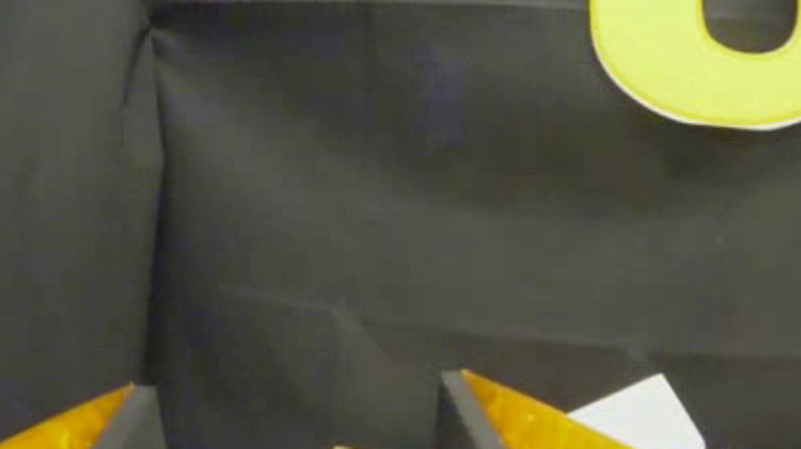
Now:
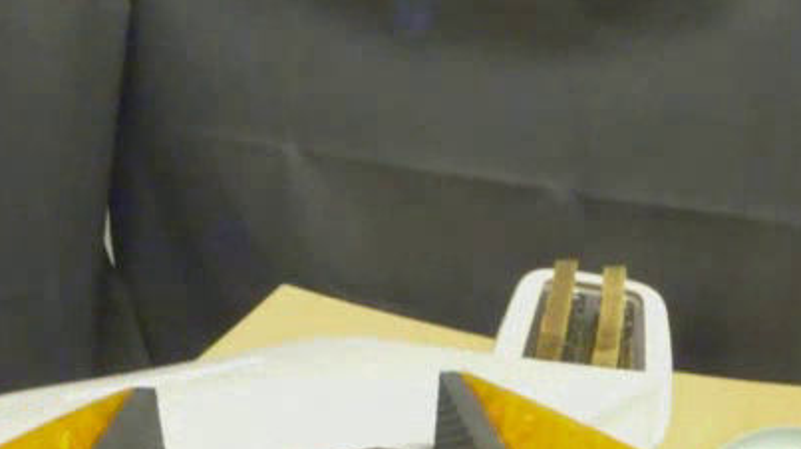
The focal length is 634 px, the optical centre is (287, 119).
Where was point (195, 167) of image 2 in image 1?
[239, 326]
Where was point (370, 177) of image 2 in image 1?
[435, 344]
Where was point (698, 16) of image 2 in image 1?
[782, 162]
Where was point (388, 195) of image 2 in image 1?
[454, 362]
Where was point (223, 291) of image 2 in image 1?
out of view
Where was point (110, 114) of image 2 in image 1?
[141, 262]
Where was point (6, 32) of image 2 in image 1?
[27, 183]
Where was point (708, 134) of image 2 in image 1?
[789, 285]
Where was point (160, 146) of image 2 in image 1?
[198, 301]
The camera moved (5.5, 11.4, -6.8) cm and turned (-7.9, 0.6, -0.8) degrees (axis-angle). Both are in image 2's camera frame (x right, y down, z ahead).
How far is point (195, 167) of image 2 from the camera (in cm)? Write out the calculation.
Match in image 1: (239, 326)
Lens distortion: too large to triangulate
Depth by eye ~ 86.6 cm
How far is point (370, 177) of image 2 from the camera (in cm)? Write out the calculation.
Match in image 1: (435, 344)
Lens distortion: too large to triangulate
Depth by eye ~ 75.7 cm
